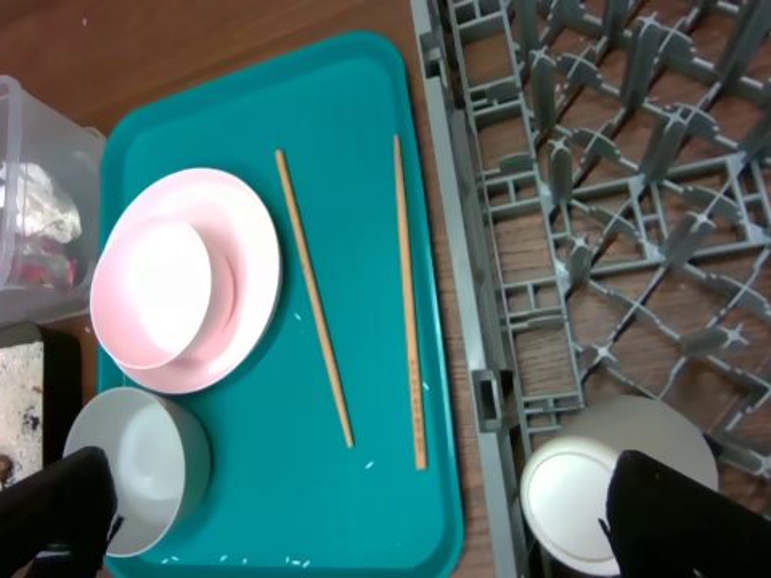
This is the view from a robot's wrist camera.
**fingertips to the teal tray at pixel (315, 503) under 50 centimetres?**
Yes

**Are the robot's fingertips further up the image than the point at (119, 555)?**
Yes

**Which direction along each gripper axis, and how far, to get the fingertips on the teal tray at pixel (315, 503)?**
3.2 centimetres to the left; 22.4 centimetres down; 20.2 centimetres forward

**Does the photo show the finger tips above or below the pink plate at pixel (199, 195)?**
Below

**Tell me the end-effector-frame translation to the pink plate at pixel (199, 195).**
13.5 centimetres to the left; 4.0 centimetres down; 35.7 centimetres forward

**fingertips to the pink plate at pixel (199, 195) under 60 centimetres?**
Yes

